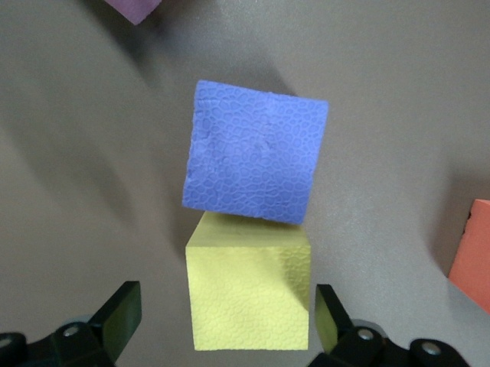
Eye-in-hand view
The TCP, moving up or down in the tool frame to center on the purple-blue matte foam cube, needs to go 3.3 inches up.
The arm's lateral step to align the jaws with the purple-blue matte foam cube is 0.6 inches right.
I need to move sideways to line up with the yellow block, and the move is 0.4 inches right.
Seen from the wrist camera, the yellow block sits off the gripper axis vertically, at 1.1 inches up.
